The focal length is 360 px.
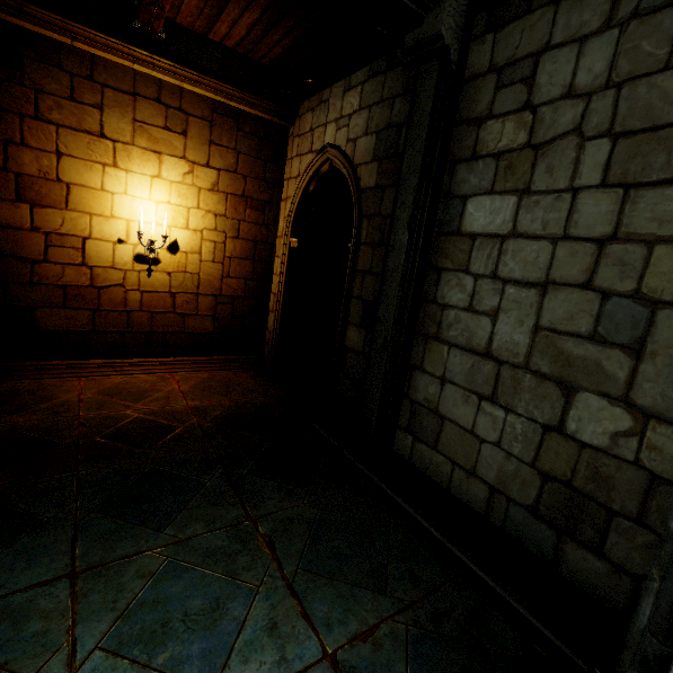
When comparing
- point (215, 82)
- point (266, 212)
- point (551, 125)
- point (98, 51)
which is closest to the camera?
point (551, 125)

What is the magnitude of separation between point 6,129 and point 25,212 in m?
1.01

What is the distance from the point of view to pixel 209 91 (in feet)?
18.2

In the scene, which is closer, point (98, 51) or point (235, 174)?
point (98, 51)

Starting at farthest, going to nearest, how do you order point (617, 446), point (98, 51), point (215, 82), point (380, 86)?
point (215, 82) → point (98, 51) → point (380, 86) → point (617, 446)

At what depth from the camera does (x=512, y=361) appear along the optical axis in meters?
3.10

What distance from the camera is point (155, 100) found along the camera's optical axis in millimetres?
5330

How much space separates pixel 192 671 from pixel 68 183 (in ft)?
19.0

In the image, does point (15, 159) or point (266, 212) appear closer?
point (15, 159)

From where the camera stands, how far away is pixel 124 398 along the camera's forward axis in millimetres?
5094

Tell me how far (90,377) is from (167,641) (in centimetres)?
458

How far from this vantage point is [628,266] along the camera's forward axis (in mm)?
2404

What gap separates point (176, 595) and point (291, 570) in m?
0.78

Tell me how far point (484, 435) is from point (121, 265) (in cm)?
562

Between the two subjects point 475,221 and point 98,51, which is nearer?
point 475,221

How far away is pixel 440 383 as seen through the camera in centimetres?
373

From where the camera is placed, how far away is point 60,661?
2014 millimetres

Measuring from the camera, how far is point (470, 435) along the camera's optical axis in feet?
11.3

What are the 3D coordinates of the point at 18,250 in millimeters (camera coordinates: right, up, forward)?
(-4317, 1174, 4969)

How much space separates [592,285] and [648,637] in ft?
6.85

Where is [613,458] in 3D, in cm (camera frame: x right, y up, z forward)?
(194, -85, 250)

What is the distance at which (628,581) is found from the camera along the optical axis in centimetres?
244

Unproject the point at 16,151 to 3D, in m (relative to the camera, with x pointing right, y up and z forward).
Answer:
(-4.14, 2.40, 4.70)
